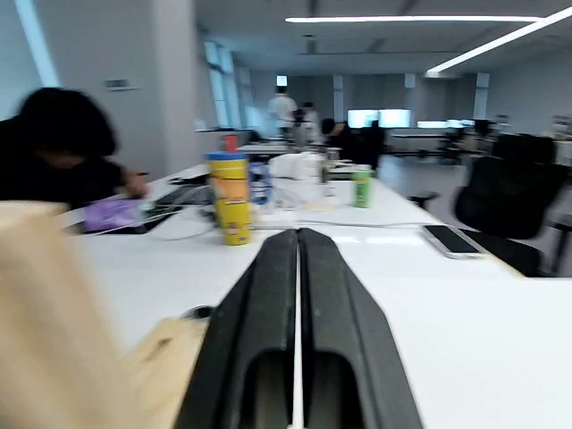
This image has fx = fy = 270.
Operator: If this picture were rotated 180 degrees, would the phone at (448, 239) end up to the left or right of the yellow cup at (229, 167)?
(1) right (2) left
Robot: (2)
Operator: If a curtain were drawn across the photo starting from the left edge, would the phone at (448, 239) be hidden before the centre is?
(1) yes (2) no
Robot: (2)
